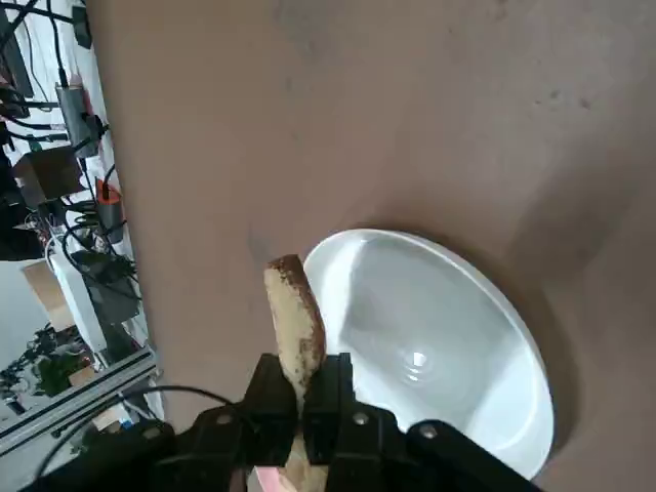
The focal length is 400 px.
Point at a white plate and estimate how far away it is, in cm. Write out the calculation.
Pixel: (441, 347)
Edge pixels: (307, 257), (553, 427)
Apparent size = √((553 - 307)² + (427 - 257)²) = 299 px
Actual size ≈ 17.1 cm
Depth = focal length × actual size / apparent size = 400 × 17.1 / 299 = 22.9 cm
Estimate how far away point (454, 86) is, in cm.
18.0
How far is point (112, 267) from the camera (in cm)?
71.5
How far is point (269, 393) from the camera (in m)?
0.116
